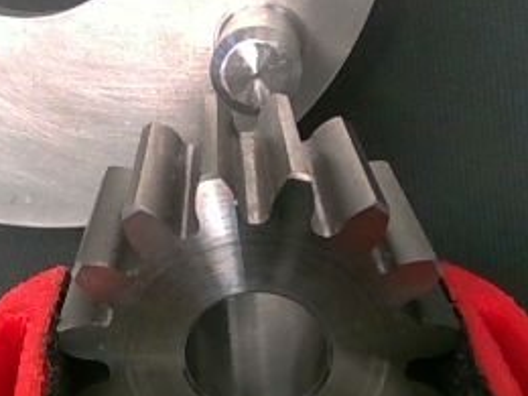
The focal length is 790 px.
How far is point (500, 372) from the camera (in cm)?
7.3
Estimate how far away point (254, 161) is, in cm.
8.7
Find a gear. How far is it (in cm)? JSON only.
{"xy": [250, 297], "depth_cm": 8.2}
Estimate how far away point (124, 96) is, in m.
0.144
